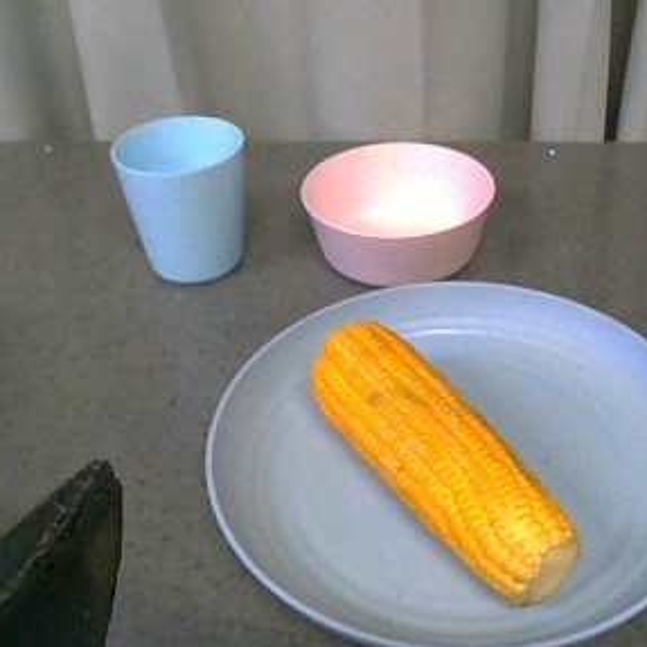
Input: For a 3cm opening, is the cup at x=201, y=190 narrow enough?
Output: No.
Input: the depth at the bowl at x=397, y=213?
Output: About 60.0cm.
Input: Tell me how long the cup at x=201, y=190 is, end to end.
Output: About 10.1cm.
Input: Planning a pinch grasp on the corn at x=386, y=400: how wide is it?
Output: About 4.8cm.
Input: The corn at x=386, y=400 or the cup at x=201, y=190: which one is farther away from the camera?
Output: The cup.
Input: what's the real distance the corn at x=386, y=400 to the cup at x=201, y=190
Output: About 18.8cm.
